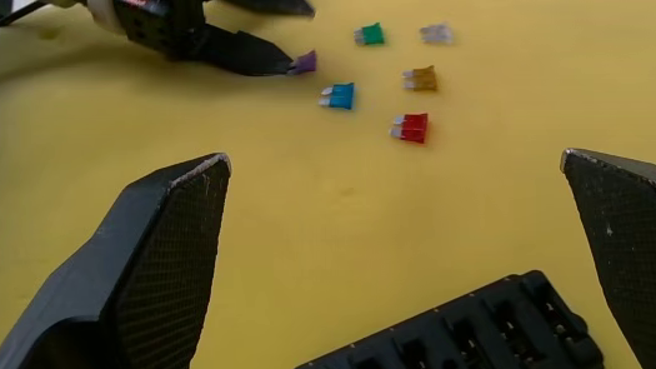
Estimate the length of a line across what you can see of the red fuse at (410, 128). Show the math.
True size ~ 1.7 cm
Endpoints: (392, 128), (426, 128)
Apparent size = 426 - 392 = 34 px
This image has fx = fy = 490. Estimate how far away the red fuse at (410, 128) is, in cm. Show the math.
Distance = focal length * true size / apparent size = 490 * 1.7 / 34 = 24.5 cm
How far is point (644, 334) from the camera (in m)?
0.077
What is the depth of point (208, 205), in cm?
8.8
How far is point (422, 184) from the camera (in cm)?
22.7
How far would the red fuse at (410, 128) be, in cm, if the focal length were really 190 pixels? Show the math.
Distance = focal length * true size / apparent size = 190 * 1.7 / 34 = 9.5 cm
